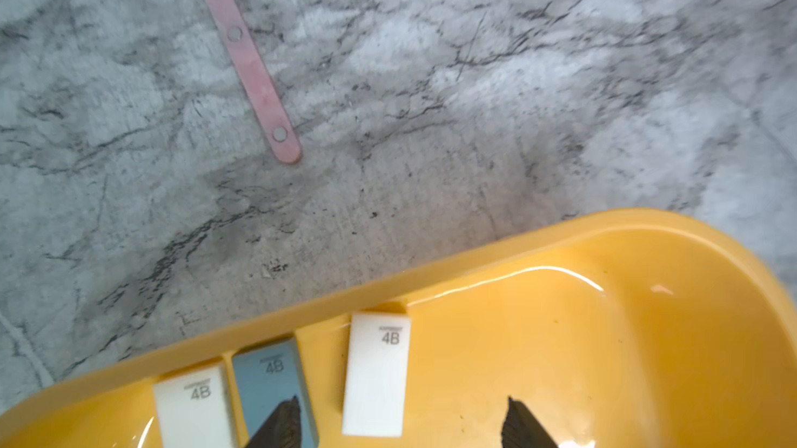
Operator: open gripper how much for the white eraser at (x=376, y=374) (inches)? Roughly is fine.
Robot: 1
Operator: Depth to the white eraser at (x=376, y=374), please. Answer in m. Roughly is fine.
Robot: 0.14
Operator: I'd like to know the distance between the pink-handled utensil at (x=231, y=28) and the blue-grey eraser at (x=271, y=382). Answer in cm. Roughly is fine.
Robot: 14
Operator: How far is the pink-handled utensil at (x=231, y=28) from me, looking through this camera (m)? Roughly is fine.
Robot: 0.15
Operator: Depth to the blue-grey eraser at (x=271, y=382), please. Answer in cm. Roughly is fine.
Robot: 14
